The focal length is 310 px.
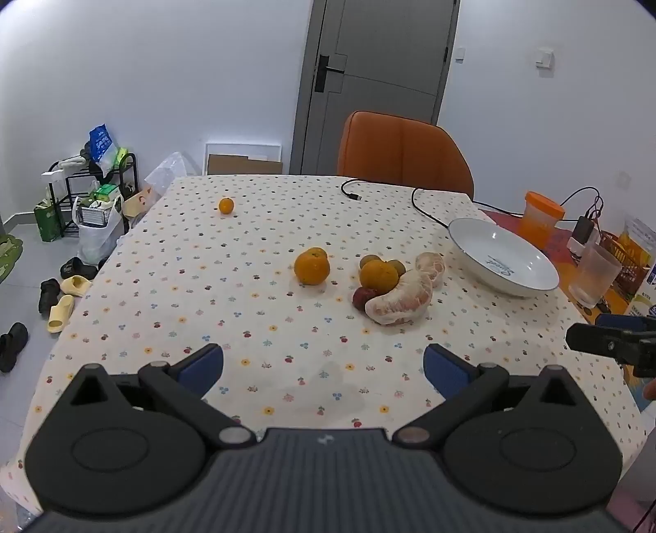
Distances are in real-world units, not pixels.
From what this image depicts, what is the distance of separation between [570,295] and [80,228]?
198.2 centimetres

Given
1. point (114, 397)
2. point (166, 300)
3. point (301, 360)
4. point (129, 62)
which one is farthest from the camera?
point (129, 62)

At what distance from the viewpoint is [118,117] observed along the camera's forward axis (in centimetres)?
132.2

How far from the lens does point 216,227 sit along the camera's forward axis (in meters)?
0.404

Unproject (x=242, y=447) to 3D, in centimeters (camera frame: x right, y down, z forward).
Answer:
(-1.8, 3.7, 5.6)

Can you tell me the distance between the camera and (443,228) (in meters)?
0.514

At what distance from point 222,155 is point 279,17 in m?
0.866

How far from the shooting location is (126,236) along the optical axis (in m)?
0.352

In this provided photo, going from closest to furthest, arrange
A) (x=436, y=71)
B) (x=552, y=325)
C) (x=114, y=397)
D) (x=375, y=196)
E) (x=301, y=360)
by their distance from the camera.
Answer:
(x=114, y=397) < (x=301, y=360) < (x=552, y=325) < (x=375, y=196) < (x=436, y=71)

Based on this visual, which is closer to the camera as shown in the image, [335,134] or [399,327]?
[399,327]

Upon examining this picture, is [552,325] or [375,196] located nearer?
[552,325]

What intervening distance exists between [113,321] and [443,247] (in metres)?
0.451

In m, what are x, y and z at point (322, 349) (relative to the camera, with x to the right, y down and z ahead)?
(-0.002, 0.066, 0.259)

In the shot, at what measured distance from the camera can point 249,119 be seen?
4.999 feet

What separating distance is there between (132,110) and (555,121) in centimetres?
209.5

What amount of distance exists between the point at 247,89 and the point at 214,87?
185 mm

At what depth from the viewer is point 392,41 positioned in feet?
4.383

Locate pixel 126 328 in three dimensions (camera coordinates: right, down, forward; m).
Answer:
(-0.184, 0.050, 0.235)

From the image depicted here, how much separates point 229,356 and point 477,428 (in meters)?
0.216

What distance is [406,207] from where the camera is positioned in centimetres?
56.9

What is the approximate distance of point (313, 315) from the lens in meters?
0.294

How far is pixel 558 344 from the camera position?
0.301 metres

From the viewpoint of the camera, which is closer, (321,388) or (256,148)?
(321,388)
